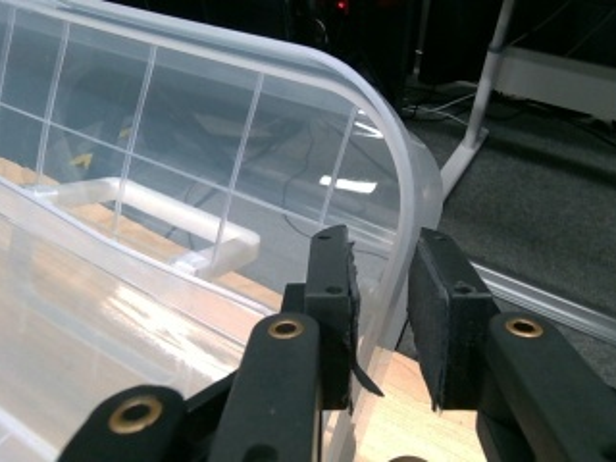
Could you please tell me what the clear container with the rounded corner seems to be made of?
It seems to be made of clear plastic.
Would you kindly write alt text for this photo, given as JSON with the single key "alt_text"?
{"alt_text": "A black robotic gripper with its two jaws on either side of the rim of a see-through container."}
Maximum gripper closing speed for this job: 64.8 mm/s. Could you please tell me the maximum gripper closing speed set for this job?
The maximum gripper closing speed is 64.8 mm/s.
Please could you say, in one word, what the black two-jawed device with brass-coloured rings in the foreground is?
Gripper
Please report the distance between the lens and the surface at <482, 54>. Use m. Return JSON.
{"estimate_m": 1.59}
